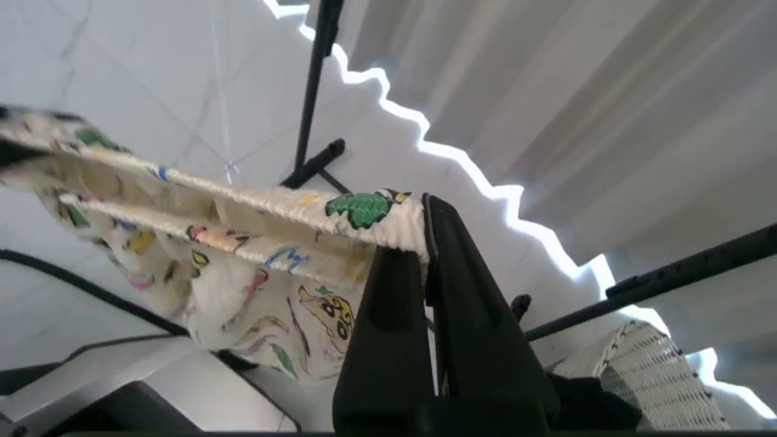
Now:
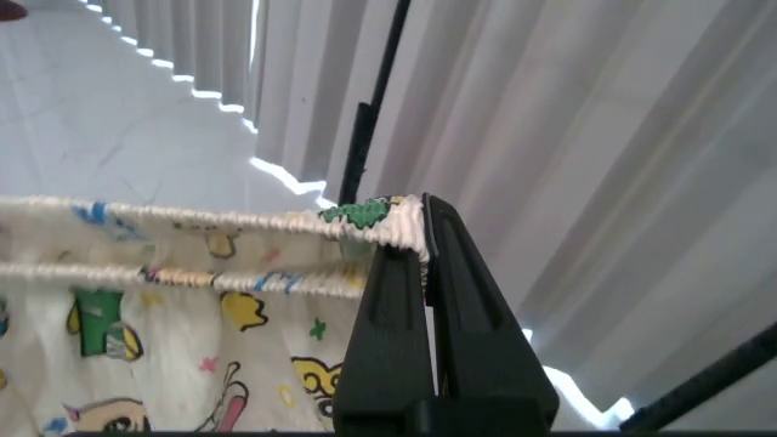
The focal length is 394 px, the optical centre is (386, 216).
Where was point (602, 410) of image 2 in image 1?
[579, 265]
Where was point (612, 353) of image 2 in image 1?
[601, 215]
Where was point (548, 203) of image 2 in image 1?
[568, 45]
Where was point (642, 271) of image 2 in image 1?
[658, 132]
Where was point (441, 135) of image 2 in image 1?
out of view
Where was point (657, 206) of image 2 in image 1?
[700, 55]
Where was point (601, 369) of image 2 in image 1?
[586, 229]
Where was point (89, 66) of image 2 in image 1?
out of view
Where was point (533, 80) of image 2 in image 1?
out of view
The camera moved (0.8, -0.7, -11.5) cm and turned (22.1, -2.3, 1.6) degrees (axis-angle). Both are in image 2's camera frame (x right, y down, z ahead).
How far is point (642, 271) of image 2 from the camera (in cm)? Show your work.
In image 1: (658, 132)
Lens distortion: small
Without the rotation = (658, 132) rotated by (-22.1, 2.3, -1.6) degrees = (679, 278)
Shift in x = 679 - 642 = 37 px
Pixels from centre = 679 - 386 = 293 px
Depth = (focal length * move right - pixels from centre * move ahead) / shift = (394 * 0.8 - 293 * (-11.5)) / 37 = (315.2 - (-3369.5)) / 37 = 3684.7 / 37 = 99.6 cm
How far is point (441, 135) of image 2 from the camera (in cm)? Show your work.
In image 1: out of view, so can't triangulate
Depth by eye ≈ 125.8 cm
